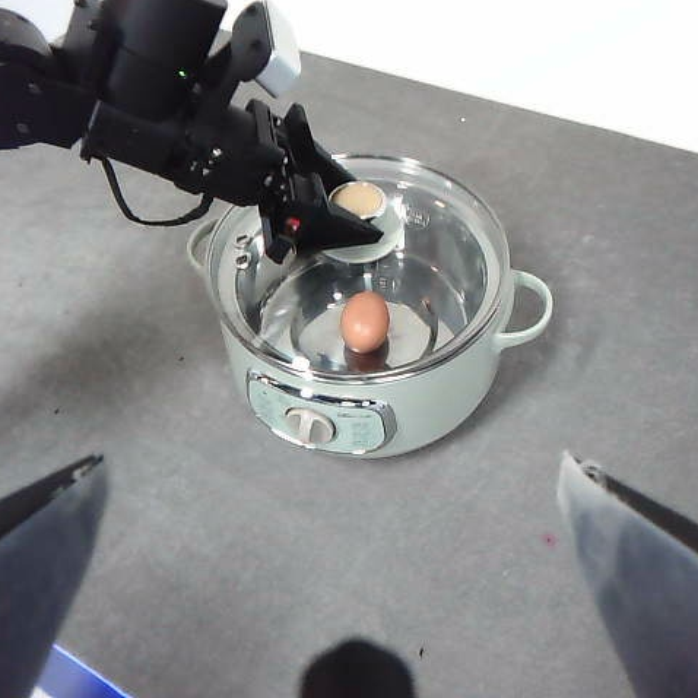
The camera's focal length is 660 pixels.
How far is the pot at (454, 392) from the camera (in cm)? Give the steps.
True size ≈ 24.6 cm
Edges: (234, 376), (506, 236)
Apparent size = √((506 - 234)² + (376 - 236)²) = 306 px
Distance from the camera = focal length · true size / apparent size = 660 · 24.6 / 306 = 53.1 cm
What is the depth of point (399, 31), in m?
0.872
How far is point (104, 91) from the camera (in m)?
0.360
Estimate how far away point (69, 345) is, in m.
0.666
